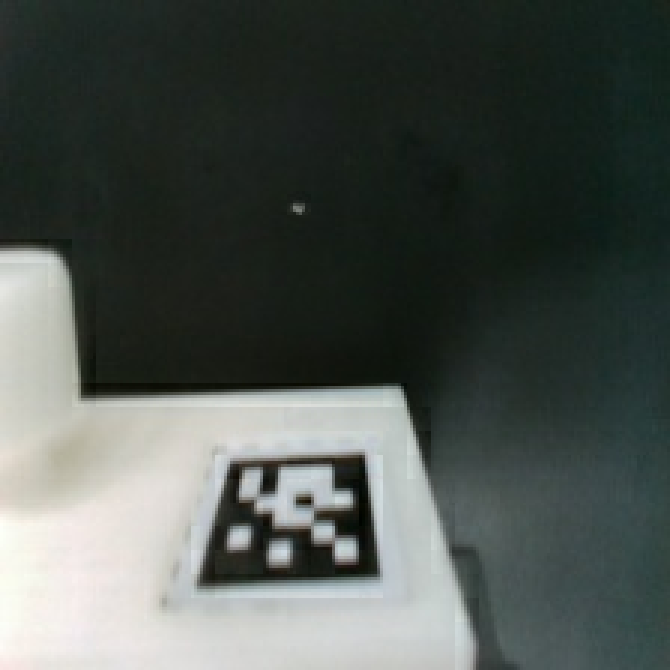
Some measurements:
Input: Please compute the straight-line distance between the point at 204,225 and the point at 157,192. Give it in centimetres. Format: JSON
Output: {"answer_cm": 0.9}
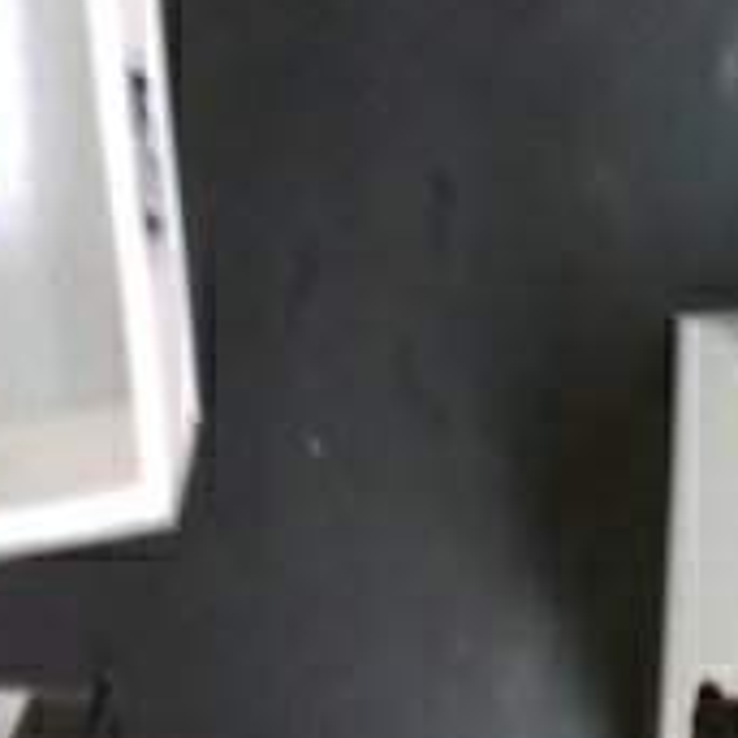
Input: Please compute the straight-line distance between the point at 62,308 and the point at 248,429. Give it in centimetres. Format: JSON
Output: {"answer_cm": 5.1}
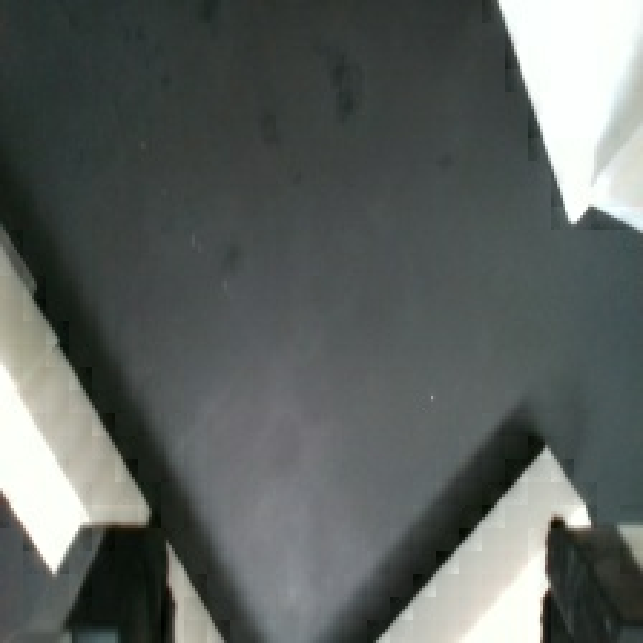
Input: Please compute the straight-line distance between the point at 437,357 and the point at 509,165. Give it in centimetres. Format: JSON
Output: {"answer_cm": 5.3}
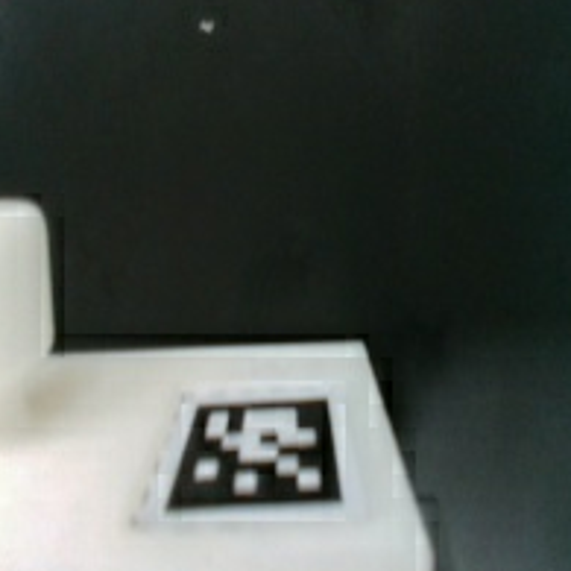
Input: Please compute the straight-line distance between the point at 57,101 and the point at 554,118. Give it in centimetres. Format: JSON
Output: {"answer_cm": 9.7}
